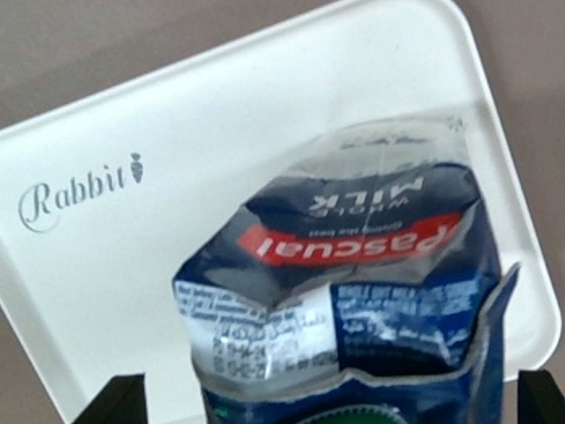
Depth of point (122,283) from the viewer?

374mm

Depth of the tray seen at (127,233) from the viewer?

361mm

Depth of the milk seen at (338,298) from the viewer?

125mm

